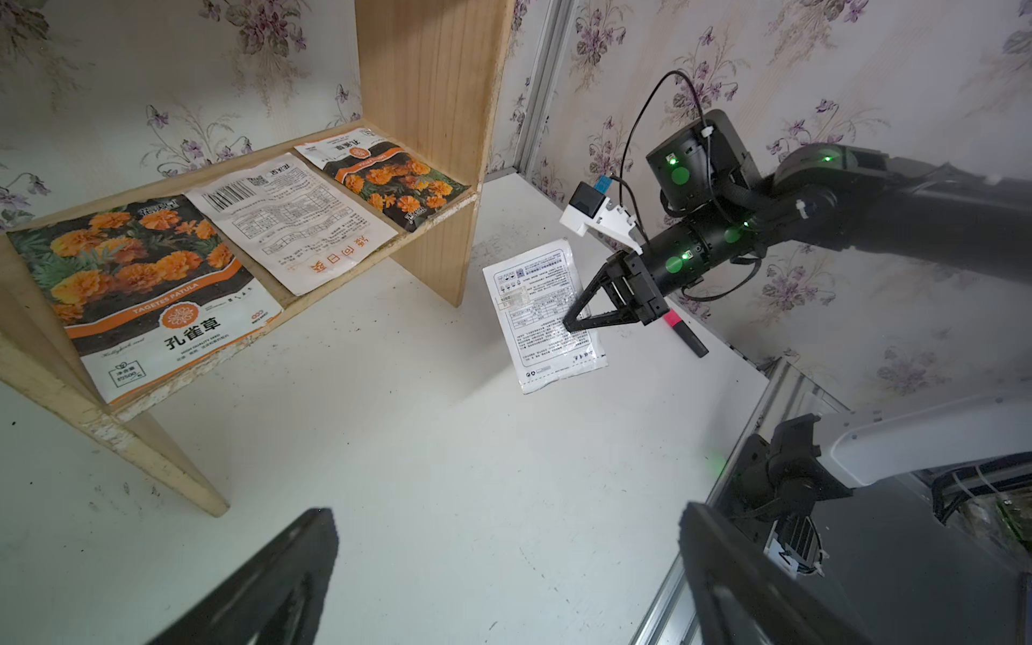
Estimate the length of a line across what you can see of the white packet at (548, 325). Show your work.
Actual span ≈ 14.1 cm
Endpoints: (524, 253), (566, 377)
Apparent span = √((566 − 524)² + (377 − 253)²) = 131 px
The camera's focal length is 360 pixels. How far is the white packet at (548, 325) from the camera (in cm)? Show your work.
Distance from the camera = focal length × actual span / apparent span = 360 × 14.1 / 131 = 38.7 cm
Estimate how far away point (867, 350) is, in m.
0.642
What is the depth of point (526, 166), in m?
0.967
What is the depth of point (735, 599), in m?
0.077
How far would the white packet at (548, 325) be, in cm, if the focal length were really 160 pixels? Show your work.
Distance from the camera = focal length × actual span / apparent span = 160 × 14.1 / 131 = 17.2 cm
